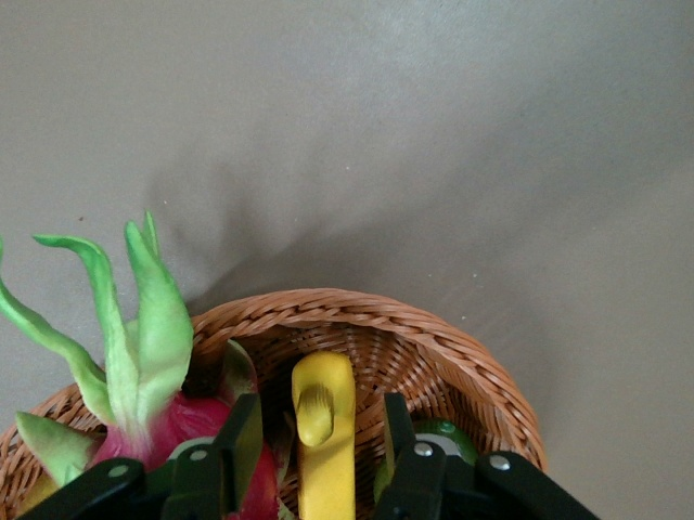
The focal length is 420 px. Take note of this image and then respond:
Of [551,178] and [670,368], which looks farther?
[670,368]

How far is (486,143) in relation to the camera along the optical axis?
245 mm

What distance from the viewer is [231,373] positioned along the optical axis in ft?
0.691

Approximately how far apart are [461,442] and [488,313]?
0.083 metres

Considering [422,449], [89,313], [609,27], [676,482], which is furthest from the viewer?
[676,482]

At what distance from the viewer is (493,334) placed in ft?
0.896

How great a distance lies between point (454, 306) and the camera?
26.8 centimetres

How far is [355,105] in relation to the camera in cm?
23.9

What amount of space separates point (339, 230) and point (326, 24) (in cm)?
11.5

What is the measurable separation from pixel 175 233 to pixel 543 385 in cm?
26.0

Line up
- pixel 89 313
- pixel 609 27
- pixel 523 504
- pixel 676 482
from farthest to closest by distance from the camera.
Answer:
pixel 676 482, pixel 89 313, pixel 609 27, pixel 523 504

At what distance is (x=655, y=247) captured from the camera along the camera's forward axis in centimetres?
26.2

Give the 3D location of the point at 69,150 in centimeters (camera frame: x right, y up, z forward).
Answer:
(-16.2, 6.5, 24.1)

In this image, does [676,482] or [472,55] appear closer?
[472,55]

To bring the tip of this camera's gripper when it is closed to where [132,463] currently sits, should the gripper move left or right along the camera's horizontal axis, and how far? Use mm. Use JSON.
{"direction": "left", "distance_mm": 47}

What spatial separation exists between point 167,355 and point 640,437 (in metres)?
0.320

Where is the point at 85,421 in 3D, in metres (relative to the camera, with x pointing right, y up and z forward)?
(-0.136, -0.082, 0.213)

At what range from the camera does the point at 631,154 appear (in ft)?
0.813

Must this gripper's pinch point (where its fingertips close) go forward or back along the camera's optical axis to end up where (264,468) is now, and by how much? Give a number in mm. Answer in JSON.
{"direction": "forward", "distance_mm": 38}

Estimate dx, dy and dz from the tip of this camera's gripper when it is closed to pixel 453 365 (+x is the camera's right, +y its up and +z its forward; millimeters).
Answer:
(64, 7, 49)

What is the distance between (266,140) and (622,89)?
0.208m

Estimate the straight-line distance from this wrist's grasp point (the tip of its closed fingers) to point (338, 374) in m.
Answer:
0.035

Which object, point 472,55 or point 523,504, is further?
point 472,55

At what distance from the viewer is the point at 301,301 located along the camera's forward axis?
0.647 feet

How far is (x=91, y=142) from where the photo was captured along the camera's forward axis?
0.241 m

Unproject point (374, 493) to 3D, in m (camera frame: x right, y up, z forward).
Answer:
(0.015, -0.137, 0.246)

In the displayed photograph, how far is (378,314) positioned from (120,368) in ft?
0.364
